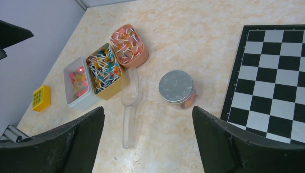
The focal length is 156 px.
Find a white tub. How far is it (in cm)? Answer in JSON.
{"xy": [71, 103], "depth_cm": 53.2}
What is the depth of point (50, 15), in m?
0.779
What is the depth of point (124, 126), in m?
0.422
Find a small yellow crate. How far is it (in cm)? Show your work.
Position in the image: (41, 97)
Edge pixels: (41, 86), (41, 111)
Apparent size = 111 - 86 = 25 px
True size ≈ 10.7 cm
Depth = focal length · true size / apparent size = 156 · 10.7 / 25 = 66.8 cm
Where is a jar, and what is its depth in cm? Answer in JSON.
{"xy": [176, 87], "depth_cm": 36.5}
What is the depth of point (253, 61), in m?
0.366
